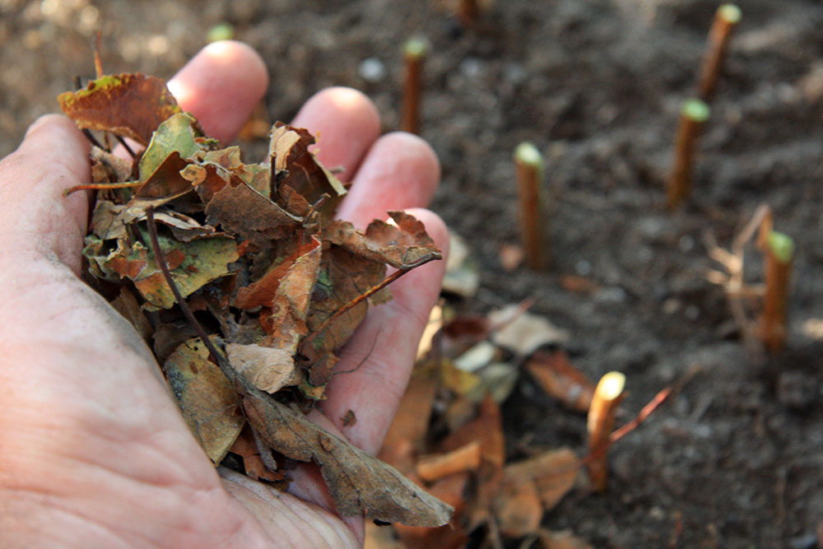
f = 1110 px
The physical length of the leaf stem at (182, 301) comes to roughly 5.0 cm.
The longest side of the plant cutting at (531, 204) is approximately 4.8 cm.
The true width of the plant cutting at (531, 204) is 0.8 cm.
